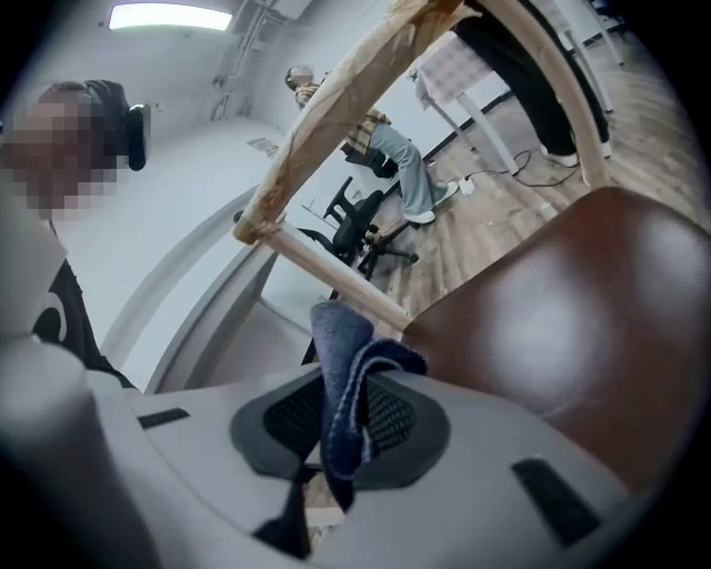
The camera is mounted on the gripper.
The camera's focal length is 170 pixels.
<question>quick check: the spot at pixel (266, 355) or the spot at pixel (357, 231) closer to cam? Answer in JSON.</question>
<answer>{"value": "spot at pixel (357, 231)"}</answer>
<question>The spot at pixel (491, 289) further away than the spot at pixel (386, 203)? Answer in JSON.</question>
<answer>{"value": false}</answer>
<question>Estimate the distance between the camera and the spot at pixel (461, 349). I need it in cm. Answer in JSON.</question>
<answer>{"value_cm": 14.6}</answer>
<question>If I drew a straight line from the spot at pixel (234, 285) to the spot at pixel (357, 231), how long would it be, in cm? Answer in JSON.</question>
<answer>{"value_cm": 77.5}</answer>
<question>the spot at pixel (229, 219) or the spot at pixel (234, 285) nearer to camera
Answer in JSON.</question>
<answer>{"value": "spot at pixel (234, 285)"}</answer>
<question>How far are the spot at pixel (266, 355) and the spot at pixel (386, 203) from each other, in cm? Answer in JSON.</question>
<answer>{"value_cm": 251.2}</answer>
